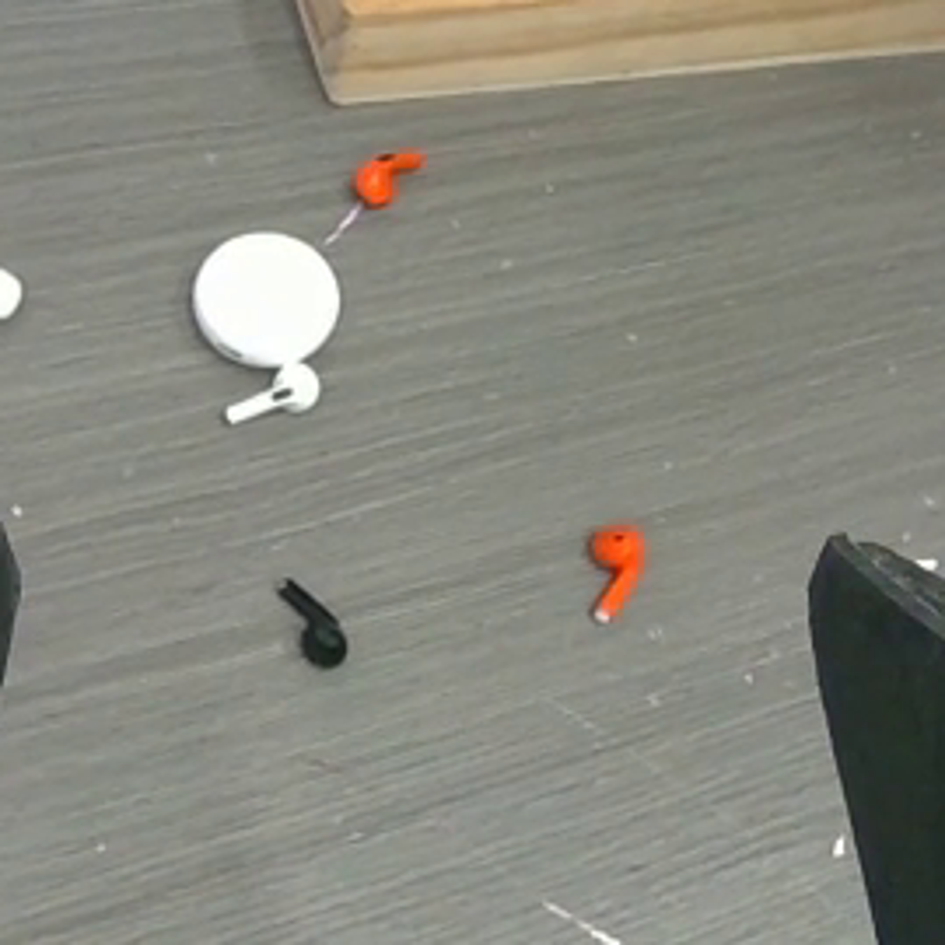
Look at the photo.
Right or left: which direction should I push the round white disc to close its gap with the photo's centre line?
right
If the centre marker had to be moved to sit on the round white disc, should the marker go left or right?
left
